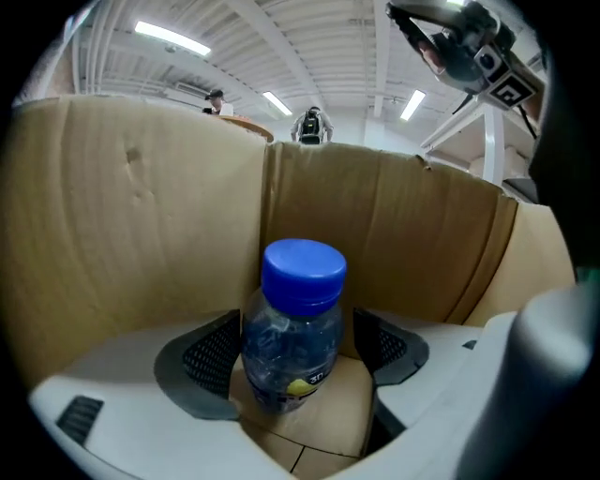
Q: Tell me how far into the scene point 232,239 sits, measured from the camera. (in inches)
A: 5.5 inches
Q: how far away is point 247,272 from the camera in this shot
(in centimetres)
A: 17.3 centimetres
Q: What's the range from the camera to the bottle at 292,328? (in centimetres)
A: 7.4 centimetres
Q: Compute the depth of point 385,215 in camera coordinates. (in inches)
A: 5.1 inches
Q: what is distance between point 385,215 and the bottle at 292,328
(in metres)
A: 0.130 metres
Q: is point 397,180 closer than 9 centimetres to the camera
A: no
